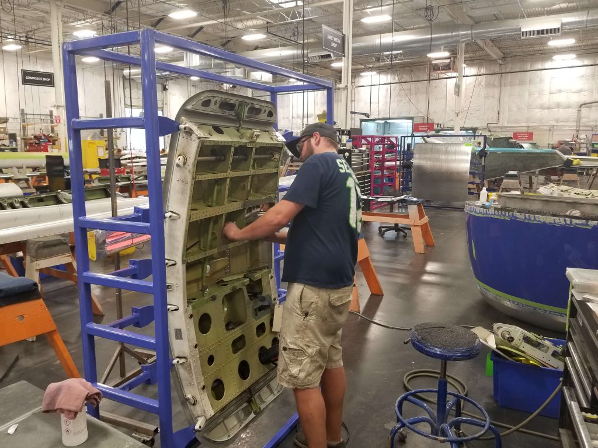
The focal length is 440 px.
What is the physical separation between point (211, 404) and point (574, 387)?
172 centimetres

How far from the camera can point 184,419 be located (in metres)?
2.86

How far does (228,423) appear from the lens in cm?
241

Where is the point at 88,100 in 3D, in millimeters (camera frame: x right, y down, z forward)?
(-9972, -5878, 20859)

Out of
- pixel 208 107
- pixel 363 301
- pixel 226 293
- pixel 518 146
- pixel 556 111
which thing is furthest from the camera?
pixel 556 111

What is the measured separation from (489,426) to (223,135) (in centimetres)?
201

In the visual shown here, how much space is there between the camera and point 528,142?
16734 millimetres

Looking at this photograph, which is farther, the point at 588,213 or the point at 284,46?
the point at 284,46

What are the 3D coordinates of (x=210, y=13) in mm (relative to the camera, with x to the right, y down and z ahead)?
(-2902, -6906, 14445)

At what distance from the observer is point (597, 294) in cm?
196

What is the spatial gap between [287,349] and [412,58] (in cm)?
2000

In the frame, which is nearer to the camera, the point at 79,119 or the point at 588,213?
the point at 79,119

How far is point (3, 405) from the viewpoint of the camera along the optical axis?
1.90 metres

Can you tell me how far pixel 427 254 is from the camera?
712 centimetres

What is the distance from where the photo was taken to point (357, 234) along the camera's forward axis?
2.34m

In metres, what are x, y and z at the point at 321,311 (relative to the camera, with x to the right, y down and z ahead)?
(0.11, 0.44, 2.21)

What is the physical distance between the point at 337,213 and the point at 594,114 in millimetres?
20077

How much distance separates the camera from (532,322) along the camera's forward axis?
414cm

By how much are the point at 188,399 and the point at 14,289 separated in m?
1.50

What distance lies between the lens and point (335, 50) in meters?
7.71

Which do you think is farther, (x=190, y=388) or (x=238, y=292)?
(x=238, y=292)

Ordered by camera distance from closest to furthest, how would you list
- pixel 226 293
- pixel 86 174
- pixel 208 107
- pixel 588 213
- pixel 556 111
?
1. pixel 208 107
2. pixel 226 293
3. pixel 588 213
4. pixel 86 174
5. pixel 556 111

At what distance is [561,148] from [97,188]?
9.21 m
